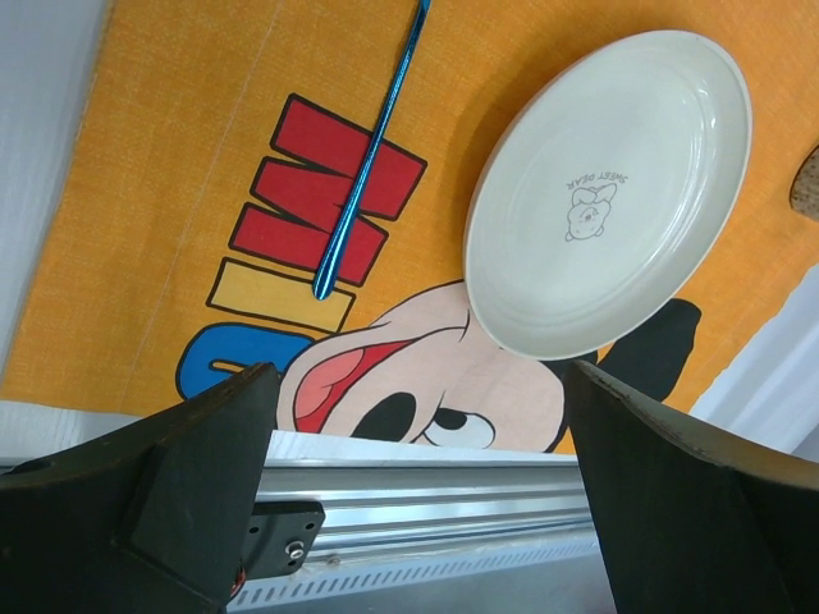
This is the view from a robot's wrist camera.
> Looking at this frame, should the TCP go left to align with the fork?
yes
> gripper pushed 0.24 m where it points... still short of the plate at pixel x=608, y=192?
no
> What direction, left or right, puts the gripper in line with the plate?
right
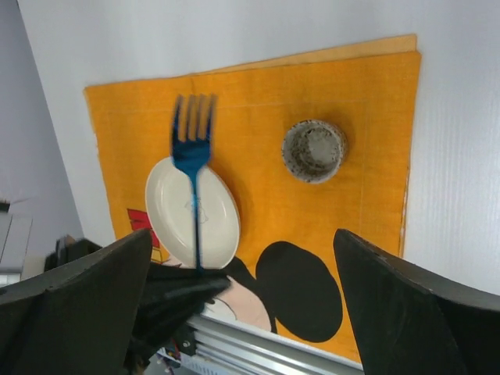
> Looking at this frame, should the TCP go left to align with the small speckled cup at pixel x=312, y=150?
no
> gripper pushed 0.33 m where it points... still short of the small speckled cup at pixel x=312, y=150?
no
